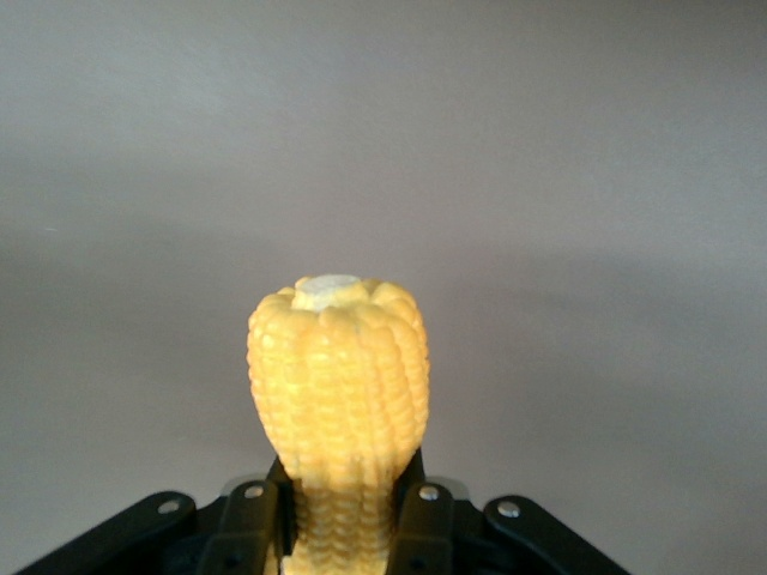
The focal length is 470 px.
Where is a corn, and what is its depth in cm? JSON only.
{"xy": [337, 342], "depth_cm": 10.8}
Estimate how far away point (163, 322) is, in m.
0.324
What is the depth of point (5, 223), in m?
0.315
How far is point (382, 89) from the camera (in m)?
0.276
